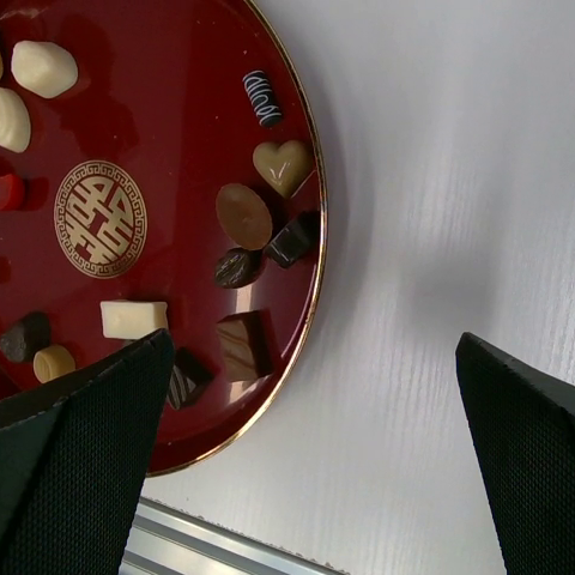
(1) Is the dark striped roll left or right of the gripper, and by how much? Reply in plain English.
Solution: It comes to 2.7 cm to the left.
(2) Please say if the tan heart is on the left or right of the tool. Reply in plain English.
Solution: Left for the tan heart.
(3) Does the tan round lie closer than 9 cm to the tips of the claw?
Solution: Nope.
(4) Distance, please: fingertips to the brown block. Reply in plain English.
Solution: Approximately 9.9 cm.
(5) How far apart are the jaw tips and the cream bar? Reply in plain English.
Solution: The cream bar is 15.0 cm away.
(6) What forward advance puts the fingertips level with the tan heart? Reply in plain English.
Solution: Approximately 10.7 cm.
